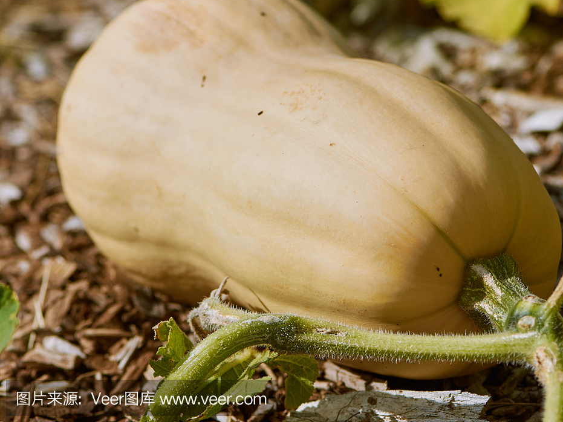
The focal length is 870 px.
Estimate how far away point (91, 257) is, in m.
0.432
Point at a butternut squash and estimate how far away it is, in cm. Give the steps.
Location: (293, 168)
Endpoints: (68, 84), (554, 266)
Span in pixels = √((554 - 68)² + (266 - 84)²) = 519 px
Actual span ≈ 20.0 cm
Depth = focal length · actual span / span in pixels = 870 · 20.0 / 519 = 33.5 cm
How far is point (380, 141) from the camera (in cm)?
32.0
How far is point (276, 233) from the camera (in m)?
0.322
